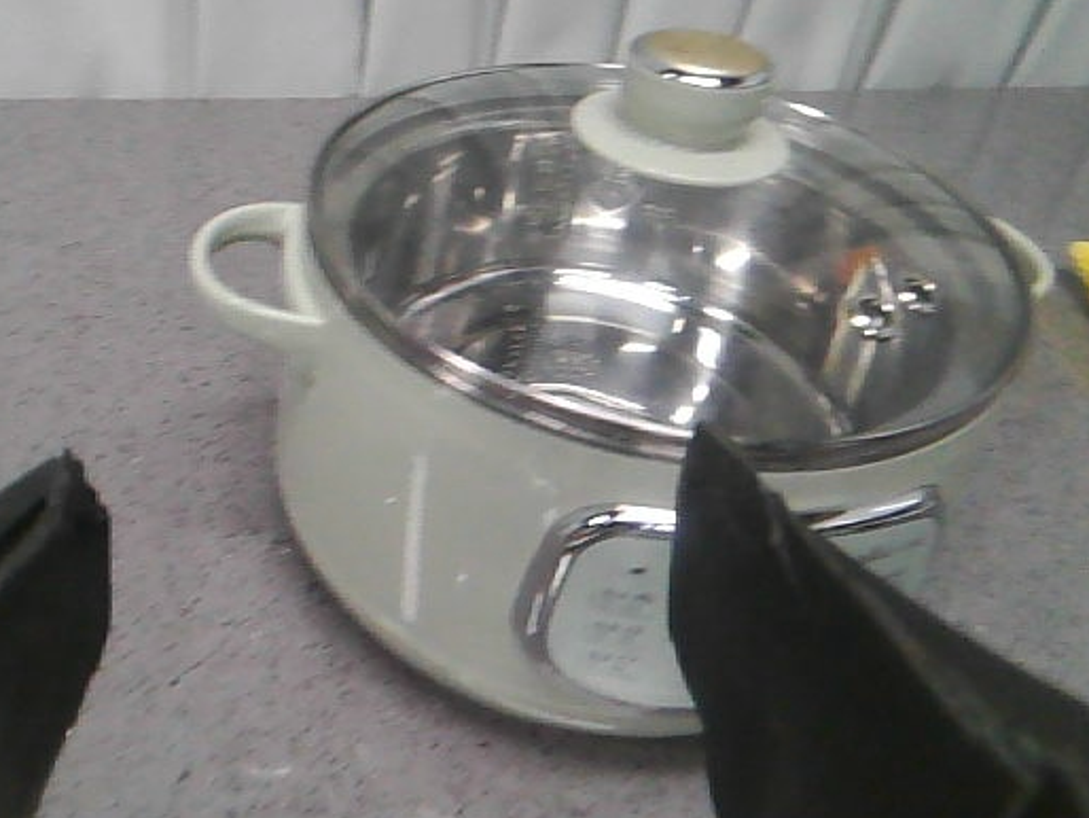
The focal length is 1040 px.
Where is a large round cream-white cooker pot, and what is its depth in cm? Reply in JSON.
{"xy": [439, 545], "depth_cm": 30.1}
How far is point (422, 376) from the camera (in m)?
0.28
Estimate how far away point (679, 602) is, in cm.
11.1
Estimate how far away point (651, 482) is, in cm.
26.5
